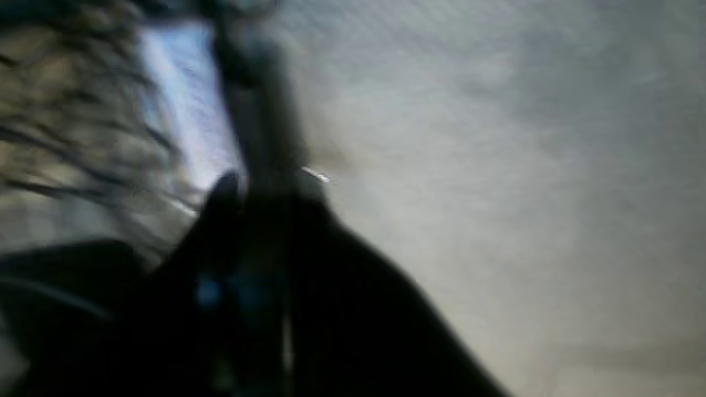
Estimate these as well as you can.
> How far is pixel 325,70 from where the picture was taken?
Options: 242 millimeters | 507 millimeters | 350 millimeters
242 millimeters
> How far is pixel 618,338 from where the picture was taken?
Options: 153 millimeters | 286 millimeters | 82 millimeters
286 millimeters
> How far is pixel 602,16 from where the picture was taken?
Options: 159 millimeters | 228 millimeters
228 millimeters
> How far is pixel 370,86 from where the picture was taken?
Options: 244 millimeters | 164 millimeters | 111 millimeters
244 millimeters
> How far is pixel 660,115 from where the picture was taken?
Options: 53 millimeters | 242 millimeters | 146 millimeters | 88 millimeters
242 millimeters
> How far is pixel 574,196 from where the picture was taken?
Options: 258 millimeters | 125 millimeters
258 millimeters
